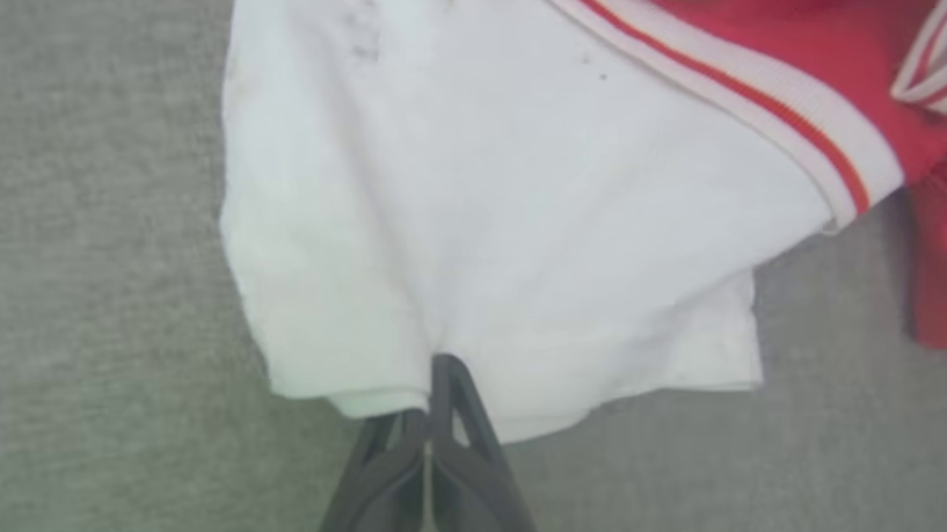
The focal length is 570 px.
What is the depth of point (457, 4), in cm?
12.0
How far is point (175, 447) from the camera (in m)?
0.105
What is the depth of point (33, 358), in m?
0.101
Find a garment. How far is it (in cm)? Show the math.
Location: (511, 210)
Opposite edges: (226, 147), (802, 238)
Span in pixels = √((802 - 226)² + (238 - 147)²) = 583 px
Actual span ≈ 12.1 cm
Distance = focal length · actual span / span in pixels = 570 · 12.1 / 583 = 11.8 cm
